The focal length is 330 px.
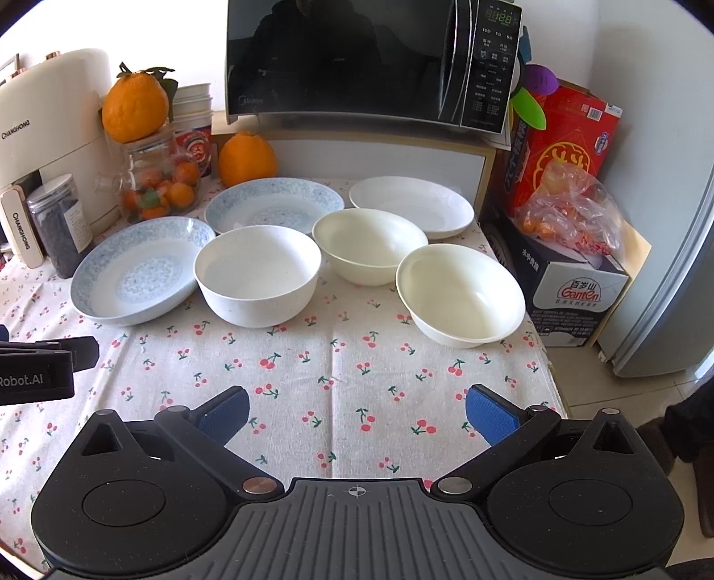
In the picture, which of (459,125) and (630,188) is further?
(630,188)

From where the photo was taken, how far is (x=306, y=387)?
23.3cm

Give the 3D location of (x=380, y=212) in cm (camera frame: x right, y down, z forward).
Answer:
(2.4, -10.4, 35.4)

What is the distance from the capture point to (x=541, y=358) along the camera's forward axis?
26.5cm

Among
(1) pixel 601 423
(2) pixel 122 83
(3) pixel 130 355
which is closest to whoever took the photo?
(1) pixel 601 423

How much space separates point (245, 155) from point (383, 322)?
320 millimetres

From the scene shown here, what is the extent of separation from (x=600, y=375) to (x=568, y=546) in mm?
832

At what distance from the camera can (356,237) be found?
0.351m

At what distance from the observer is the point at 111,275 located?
11.62 inches

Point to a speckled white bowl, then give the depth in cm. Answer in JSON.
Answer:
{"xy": [259, 275], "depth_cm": 30.3}

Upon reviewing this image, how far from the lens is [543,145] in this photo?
55.2 cm

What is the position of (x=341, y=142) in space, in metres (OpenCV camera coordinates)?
(-0.030, -0.273, 0.501)

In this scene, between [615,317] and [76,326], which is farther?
[615,317]

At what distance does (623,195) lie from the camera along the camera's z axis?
1.825 ft

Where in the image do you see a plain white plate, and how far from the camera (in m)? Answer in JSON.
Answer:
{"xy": [411, 205], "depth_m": 0.468}

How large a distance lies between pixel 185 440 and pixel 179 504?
0.026 metres

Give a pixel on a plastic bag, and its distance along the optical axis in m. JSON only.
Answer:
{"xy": [567, 210], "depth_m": 0.548}

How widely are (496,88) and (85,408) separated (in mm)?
625

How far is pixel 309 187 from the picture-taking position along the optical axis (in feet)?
1.432

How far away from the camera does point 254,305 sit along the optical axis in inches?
9.06
